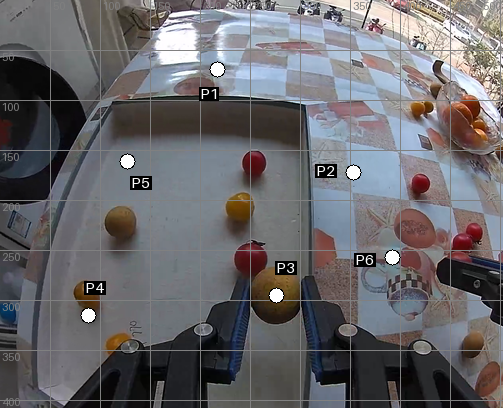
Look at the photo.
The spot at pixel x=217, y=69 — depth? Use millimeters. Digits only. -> 302
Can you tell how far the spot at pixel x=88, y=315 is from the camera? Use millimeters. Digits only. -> 154
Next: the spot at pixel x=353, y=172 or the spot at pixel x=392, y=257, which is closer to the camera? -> spot at pixel x=392, y=257
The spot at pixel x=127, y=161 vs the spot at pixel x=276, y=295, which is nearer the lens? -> spot at pixel x=276, y=295
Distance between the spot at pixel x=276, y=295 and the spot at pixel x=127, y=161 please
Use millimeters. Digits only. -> 202
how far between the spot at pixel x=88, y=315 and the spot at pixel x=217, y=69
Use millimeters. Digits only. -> 322
